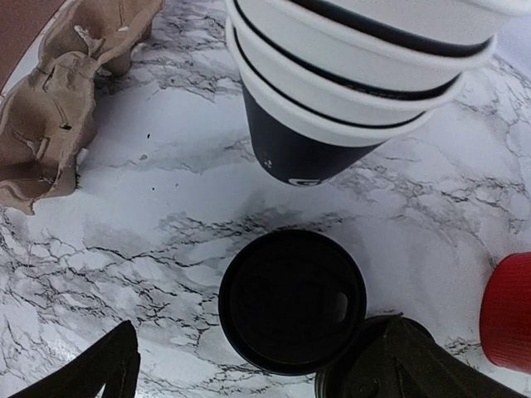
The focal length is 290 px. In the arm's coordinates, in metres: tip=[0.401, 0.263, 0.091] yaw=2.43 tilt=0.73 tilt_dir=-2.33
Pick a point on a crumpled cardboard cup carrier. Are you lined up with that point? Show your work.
Crumpled cardboard cup carrier: at (58, 99)
Spot straight below the gripper: (256, 319)
Offset right in the picture ≈ -0.146 m
Offset up in the picture ≈ 0.141 m
Picture right, in the arm's axes = (cos(yaw), sin(yaw)) = (cos(2.43), sin(2.43)) = (-0.757, 0.653)
Picture up, in the arm's axes = (-sin(yaw), cos(yaw)) = (-0.653, -0.757)
Move = offset right × picture right + offset up × picture up = -0.146 × (-0.757, 0.653) + 0.141 × (-0.653, -0.757) = (0.018, -0.202) m
New position = tip + move = (0.401, 0.263) + (0.018, -0.202) = (0.419, 0.061) m
Distance to move = √(0.018² + (-0.202)²) = 0.203 m
Lined up (within 0.02 m)? 0.203 ≥ 0.02, so no
